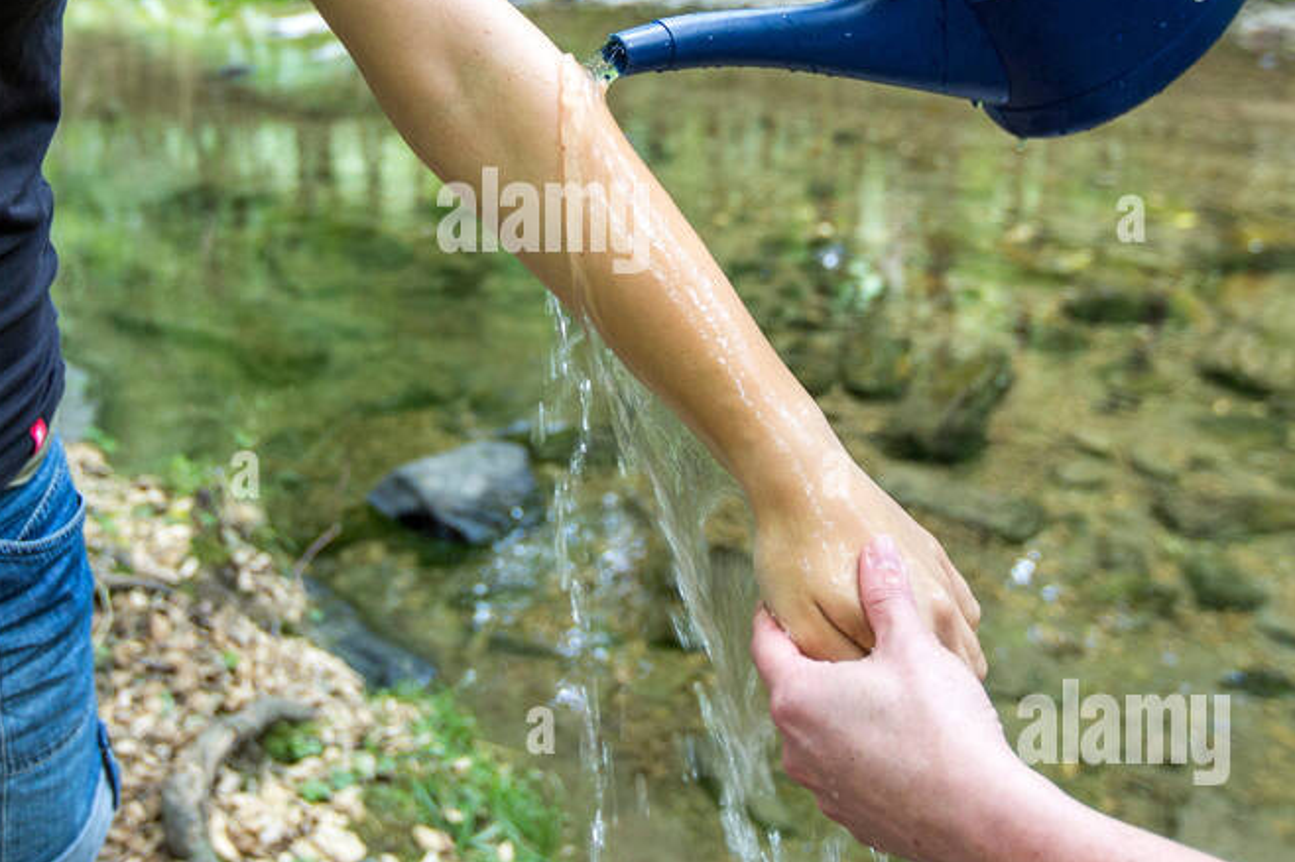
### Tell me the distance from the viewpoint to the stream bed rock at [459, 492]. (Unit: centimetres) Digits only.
281.1

